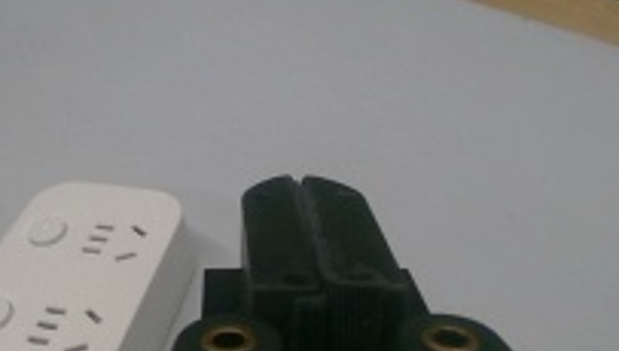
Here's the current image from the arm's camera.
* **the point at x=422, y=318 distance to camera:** 8 cm.
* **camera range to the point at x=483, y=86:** 38 cm.
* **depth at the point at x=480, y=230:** 30 cm.
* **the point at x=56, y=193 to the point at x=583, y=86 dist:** 28 cm.
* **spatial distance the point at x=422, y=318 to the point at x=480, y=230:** 23 cm.
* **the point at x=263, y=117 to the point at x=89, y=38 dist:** 16 cm.
